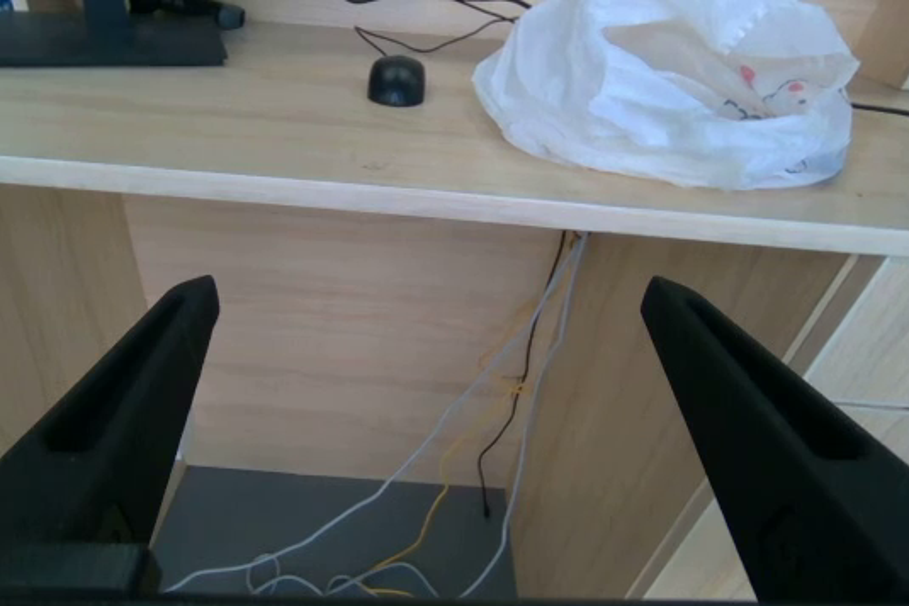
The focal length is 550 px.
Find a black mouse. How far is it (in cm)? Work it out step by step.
Location: (396, 84)
Opposite edges: (369, 81), (425, 81)
Apparent span = 425 - 369 = 56 px
True span ≈ 5.1 cm
Depth = focal length · true span / apparent span = 550 · 5.1 / 56 = 50.1 cm
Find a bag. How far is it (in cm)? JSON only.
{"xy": [678, 92], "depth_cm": 32.8}
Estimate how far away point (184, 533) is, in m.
1.251
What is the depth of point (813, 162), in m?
0.396
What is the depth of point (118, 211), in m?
0.936
